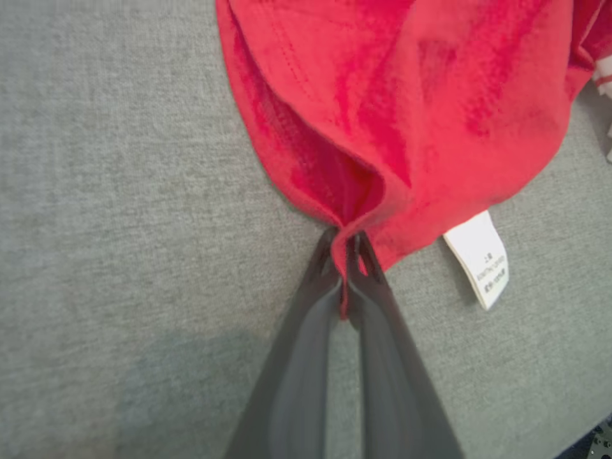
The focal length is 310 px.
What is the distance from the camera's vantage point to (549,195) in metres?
0.135

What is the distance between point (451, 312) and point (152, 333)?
0.100 meters

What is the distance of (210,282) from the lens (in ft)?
0.306

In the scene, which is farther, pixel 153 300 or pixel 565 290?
pixel 565 290

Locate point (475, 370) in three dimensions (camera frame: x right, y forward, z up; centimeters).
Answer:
(6.5, 11.2, -5.4)

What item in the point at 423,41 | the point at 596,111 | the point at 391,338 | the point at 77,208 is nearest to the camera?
the point at 391,338

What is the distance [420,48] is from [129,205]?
0.380ft

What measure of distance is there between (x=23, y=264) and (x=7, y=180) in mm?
24

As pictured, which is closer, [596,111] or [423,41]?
[423,41]

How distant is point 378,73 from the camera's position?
111 mm

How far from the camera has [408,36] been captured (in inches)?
4.22

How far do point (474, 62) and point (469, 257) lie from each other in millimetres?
84

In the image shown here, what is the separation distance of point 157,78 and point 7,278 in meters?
0.070

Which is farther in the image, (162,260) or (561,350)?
(561,350)

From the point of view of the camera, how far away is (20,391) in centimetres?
7.9

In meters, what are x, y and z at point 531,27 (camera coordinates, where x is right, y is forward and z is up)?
(0.097, 0.116, 0.087)

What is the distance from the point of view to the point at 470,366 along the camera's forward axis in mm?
112

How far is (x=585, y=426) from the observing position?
126mm

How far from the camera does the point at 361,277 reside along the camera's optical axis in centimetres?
8.1

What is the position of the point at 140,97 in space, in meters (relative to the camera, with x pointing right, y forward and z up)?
(-0.051, 0.099, 0.042)

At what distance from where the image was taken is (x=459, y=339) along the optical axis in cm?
11.2

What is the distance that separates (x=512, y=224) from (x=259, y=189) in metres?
0.109

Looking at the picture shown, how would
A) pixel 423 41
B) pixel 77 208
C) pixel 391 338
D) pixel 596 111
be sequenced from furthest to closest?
1. pixel 596 111
2. pixel 423 41
3. pixel 77 208
4. pixel 391 338
